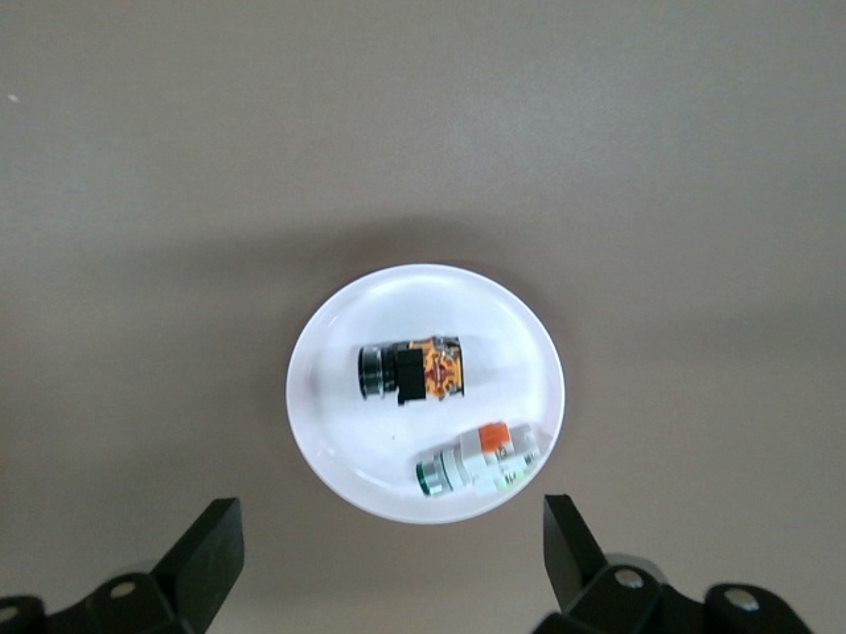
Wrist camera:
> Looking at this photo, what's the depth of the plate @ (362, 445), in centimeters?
36.6 cm, roughly.
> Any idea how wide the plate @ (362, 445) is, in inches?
Approximately 7.3 in.
